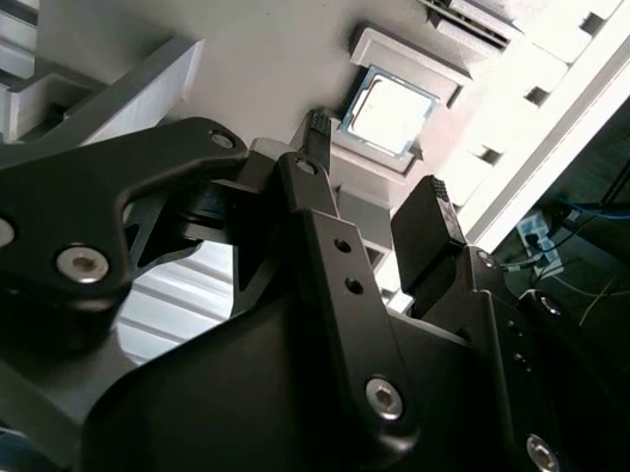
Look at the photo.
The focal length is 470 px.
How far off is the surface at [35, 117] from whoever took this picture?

It's about 23.6 centimeters away.

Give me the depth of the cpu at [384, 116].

The depth is 23.2 centimeters.

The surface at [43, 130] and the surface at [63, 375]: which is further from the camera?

The surface at [43, 130] sits farther back.

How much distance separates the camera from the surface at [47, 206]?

About 7.4 centimeters from the camera.

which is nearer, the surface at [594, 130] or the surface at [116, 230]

The surface at [116, 230] is nearer.

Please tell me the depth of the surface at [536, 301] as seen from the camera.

About 11.6 centimeters.

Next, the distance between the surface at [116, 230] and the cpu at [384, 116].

Straight line: 17.9 centimeters.

